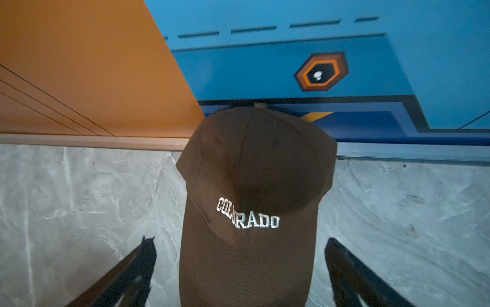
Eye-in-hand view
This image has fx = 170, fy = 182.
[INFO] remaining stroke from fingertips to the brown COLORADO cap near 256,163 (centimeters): 6.8
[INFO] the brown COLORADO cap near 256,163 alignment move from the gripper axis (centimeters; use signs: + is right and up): [1.3, 1.0]
